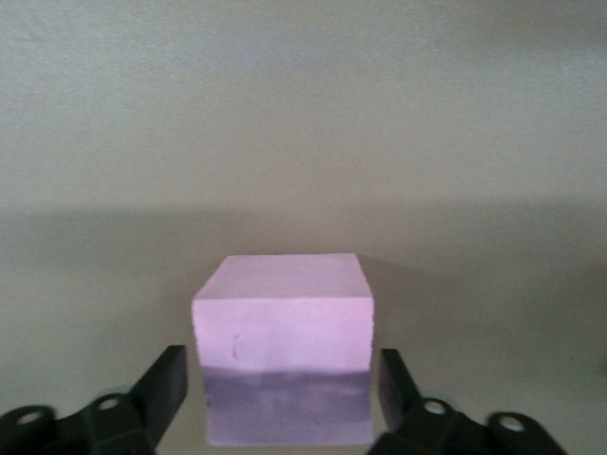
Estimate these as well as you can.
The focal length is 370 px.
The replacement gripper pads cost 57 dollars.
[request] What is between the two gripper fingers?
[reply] A pink block is between them.
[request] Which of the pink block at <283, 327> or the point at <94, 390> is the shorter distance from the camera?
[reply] The pink block at <283, 327>
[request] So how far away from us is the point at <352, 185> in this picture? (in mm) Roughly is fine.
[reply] 170 mm
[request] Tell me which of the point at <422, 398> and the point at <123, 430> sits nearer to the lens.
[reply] The point at <123, 430>
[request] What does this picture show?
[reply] A pink cube-shaped block sits on a plain pale surface, with a black gripper finger on either side of it.
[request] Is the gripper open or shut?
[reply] Open
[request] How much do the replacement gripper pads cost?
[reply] They cost 57 dollars.
